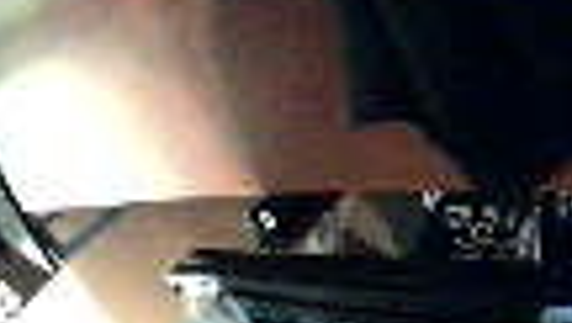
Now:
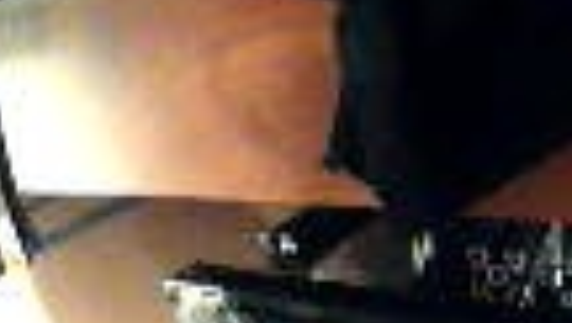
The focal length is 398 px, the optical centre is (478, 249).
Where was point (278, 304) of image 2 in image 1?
[270, 286]
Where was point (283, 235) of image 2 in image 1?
[264, 215]
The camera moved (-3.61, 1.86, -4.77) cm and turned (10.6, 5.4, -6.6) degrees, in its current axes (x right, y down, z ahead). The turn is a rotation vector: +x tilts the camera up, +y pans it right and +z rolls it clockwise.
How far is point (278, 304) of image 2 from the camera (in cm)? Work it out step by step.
Match in image 1: (270, 286)
Lens distortion: too large to triangulate
Estimated depth: about 36.8 cm
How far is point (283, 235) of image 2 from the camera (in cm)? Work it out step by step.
Match in image 1: (264, 215)
Lens distortion: too large to triangulate
Estimated depth: about 39.0 cm
